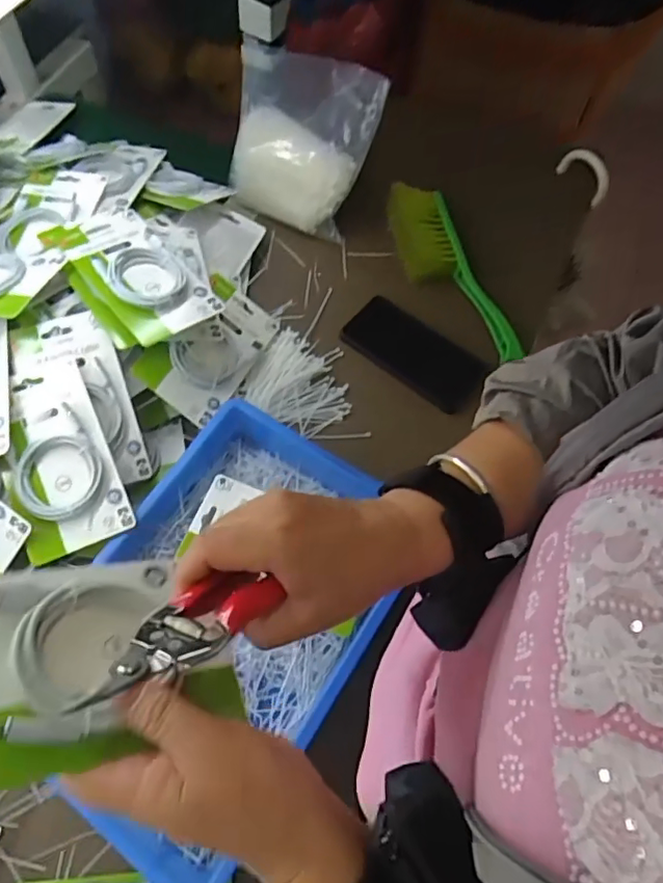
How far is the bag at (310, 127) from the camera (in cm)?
73.9
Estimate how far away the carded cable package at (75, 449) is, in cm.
54.6
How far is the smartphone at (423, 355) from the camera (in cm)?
69.1
